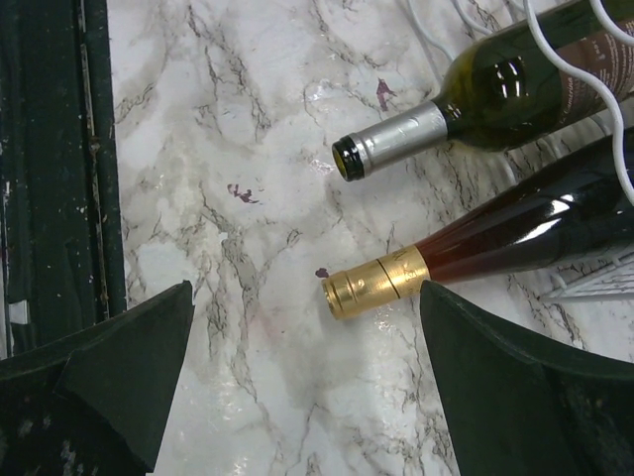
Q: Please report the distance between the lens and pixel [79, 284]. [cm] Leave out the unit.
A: 27.5
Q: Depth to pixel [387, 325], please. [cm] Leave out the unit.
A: 27.1
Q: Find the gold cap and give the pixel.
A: [371, 283]
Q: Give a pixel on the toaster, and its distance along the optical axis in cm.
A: not in the image
